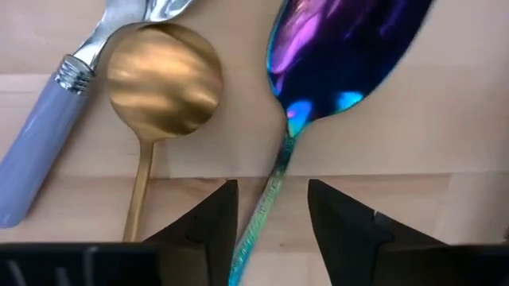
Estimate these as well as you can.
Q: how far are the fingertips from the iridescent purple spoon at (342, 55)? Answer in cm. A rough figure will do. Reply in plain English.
Straight-line range from the fingertips to the iridescent purple spoon at (342, 55): 6 cm.

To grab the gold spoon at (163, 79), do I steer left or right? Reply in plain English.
With the gripper as reference, the gold spoon at (163, 79) sits to the left.

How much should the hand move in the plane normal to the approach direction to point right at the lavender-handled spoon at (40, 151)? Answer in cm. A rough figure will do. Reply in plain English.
The in-plane displacement between the gripper axis and the lavender-handled spoon at (40, 151) amounts to 10 cm left and 2 cm up.

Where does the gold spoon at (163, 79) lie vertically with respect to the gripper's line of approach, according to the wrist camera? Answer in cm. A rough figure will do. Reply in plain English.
The TCP, moving up or down in the tool frame to center on the gold spoon at (163, 79), needs to go 4 cm up.

